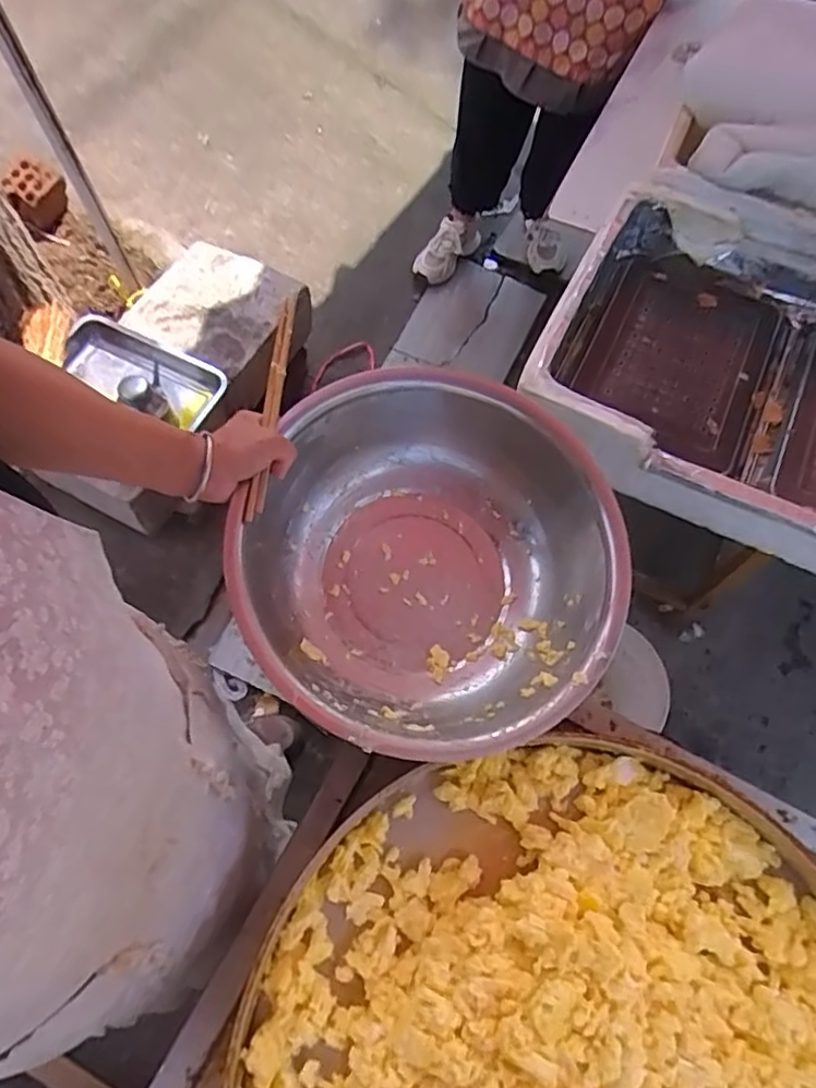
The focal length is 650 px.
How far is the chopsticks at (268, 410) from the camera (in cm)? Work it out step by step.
Opposite edges: (290, 297), (252, 520)
Physical size ≈ 21.8 cm
Size in pixels = √((290 - 252)² + (520 - 297)²) = 226 px
Distance = focal length × physical size / size in pixels = 650 × 21.8 / 226 = 62.7 cm
